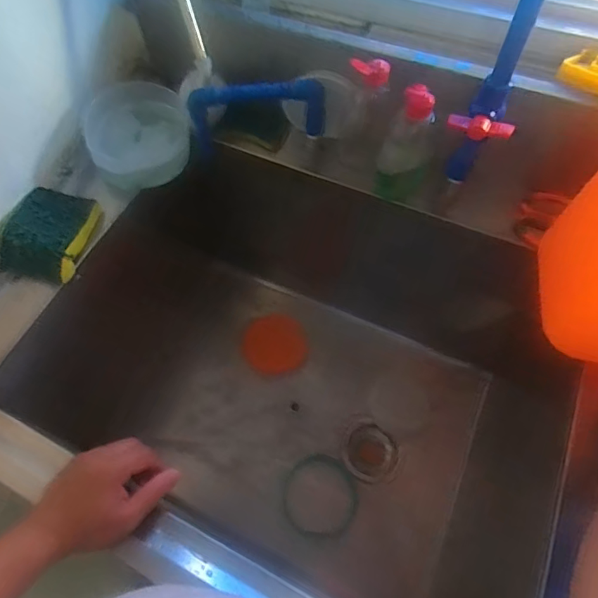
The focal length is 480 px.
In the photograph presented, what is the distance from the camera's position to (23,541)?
1.308 feet

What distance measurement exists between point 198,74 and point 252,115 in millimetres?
96

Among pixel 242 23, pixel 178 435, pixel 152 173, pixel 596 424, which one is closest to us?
pixel 596 424

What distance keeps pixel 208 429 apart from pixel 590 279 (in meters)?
0.669

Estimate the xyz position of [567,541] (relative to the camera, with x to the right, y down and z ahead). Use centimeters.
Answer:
(27.0, 24.5, 52.7)

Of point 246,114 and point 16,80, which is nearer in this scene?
point 16,80

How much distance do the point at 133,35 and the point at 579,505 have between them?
0.838 m

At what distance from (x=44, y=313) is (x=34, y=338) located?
0.112ft

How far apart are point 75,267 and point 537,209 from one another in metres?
0.597

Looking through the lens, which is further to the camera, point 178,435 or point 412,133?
point 178,435

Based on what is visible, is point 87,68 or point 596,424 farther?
point 87,68

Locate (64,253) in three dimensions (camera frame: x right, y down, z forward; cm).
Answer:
(-29.1, -5.6, 57.2)

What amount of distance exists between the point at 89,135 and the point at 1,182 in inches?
5.11

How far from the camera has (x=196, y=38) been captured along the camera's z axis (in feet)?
1.922

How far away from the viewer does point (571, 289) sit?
1.725 ft

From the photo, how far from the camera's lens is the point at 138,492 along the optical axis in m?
0.457

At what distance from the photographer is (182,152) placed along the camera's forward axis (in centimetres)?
67.5

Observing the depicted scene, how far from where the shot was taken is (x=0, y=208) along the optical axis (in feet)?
1.878

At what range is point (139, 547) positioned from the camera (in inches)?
17.75

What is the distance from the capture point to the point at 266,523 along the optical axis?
847 mm

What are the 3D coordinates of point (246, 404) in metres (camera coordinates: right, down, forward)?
(-0.105, 0.202, 0.933)

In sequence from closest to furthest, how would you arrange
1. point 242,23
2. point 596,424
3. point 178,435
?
point 596,424
point 242,23
point 178,435

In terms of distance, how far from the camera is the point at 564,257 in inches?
20.70
